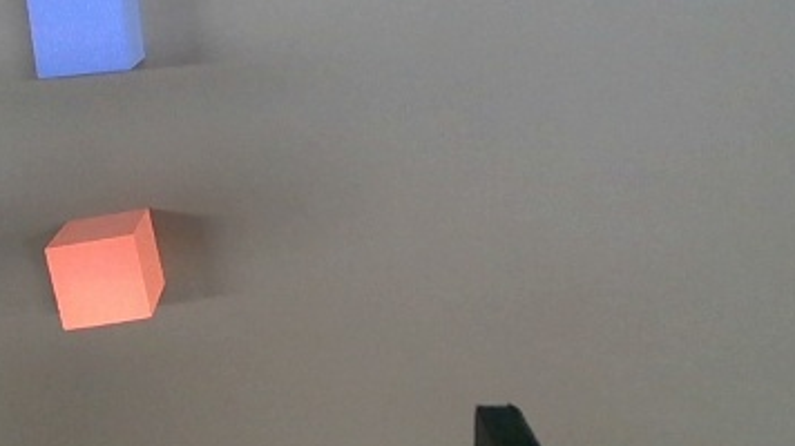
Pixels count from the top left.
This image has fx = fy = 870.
**Question:** Does the blue block near <85, 27> need to move down or up in the image so that it reaches the orange block near <106, 270>? Format: JSON
**Answer:** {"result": "down"}

**Question:** In which horizontal direction must the orange block near <106, 270> be translated to be centred in the frame? Format: JSON
**Answer:** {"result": "right"}

**Question:** For the gripper to line itself up with the blue block near <85, 27>, does it need to move left or right? Format: JSON
**Answer:** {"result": "left"}

